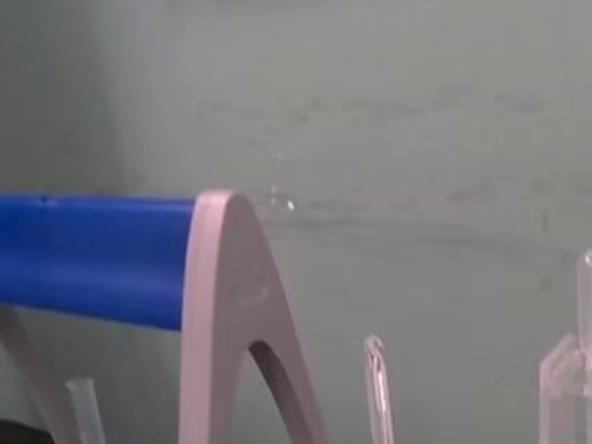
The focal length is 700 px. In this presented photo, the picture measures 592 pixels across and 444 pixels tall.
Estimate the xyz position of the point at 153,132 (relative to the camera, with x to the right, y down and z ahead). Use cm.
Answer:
(-18.0, -11.2, 94.2)

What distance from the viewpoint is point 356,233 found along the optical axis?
0.774 meters

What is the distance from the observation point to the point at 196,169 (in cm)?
90.8

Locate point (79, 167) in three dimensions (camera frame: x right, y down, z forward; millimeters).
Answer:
(-307, -74, 1052)

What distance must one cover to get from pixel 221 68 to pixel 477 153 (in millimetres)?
334

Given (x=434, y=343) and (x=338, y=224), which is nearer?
(x=434, y=343)

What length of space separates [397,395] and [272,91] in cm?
36.9

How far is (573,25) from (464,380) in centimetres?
36.1

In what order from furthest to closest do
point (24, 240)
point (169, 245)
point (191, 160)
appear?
point (191, 160) > point (24, 240) > point (169, 245)

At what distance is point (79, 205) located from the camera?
425 millimetres

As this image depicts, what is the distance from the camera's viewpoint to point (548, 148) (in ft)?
2.047

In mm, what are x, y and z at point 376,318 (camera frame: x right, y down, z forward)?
(90, 109, 778)

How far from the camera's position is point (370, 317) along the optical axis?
781 millimetres

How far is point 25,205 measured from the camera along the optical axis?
1.507ft

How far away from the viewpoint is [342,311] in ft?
2.646

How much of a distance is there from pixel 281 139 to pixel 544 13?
0.320 meters

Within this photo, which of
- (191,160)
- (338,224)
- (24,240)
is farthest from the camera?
(191,160)

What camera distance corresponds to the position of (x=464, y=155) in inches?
26.65

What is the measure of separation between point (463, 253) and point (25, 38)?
2.341 feet

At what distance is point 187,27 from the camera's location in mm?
869

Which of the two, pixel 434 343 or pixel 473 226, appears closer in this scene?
pixel 473 226

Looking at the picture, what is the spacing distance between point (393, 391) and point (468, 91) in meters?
0.339

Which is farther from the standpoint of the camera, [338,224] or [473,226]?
[338,224]
